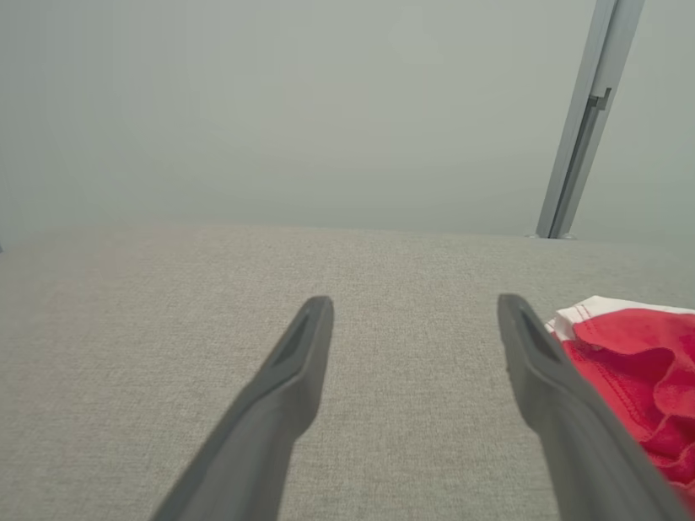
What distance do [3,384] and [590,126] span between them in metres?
0.765

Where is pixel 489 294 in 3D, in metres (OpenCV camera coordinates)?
(0.111, 0.027, 0.312)

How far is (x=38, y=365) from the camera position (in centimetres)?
26.3

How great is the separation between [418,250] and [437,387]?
0.179 m

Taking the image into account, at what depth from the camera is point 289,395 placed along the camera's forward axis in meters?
0.074

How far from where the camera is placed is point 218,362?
25.6 centimetres

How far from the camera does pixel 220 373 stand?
248 millimetres

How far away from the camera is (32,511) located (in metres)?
0.187

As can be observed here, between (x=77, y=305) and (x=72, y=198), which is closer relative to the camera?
(x=77, y=305)

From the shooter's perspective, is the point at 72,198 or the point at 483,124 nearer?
the point at 483,124

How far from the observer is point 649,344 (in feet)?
0.714

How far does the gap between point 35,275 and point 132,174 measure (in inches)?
15.30

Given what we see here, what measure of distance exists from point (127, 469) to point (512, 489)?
0.574ft

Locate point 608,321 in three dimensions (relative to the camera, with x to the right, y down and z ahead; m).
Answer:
(0.160, 0.037, 0.231)

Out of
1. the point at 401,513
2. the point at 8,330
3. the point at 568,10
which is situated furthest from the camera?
the point at 568,10

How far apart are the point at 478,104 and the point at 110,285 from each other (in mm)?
544

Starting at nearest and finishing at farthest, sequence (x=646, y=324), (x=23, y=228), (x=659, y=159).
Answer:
(x=646, y=324), (x=659, y=159), (x=23, y=228)

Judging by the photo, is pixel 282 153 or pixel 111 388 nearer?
pixel 111 388

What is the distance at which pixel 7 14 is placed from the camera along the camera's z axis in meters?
0.608

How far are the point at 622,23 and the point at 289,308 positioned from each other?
650 mm

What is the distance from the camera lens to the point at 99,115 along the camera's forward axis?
0.669 metres

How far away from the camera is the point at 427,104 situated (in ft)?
2.086

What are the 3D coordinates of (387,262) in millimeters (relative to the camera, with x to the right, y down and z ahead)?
(35, 2, 362)
